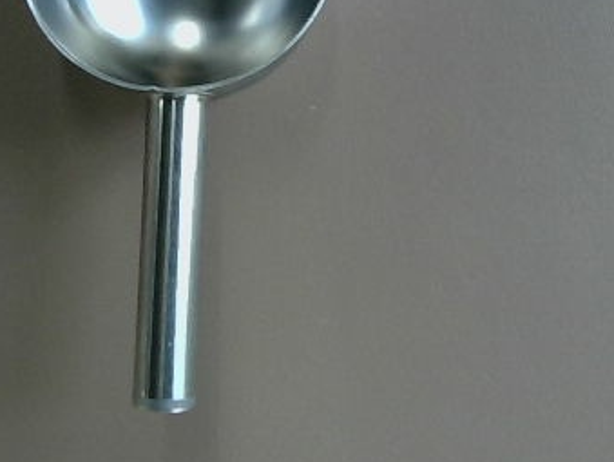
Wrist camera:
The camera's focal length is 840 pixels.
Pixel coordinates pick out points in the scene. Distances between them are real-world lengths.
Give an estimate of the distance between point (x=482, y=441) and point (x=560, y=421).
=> 29 millimeters.
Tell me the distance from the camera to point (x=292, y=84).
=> 302 millimeters.
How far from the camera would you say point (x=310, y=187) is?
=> 307 millimeters.
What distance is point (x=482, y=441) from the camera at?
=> 320 millimeters.
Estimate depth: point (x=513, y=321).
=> 314 millimeters.
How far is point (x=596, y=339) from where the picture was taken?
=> 314 millimeters.
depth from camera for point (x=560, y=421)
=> 319 millimeters.
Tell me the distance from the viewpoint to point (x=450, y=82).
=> 301 millimeters.
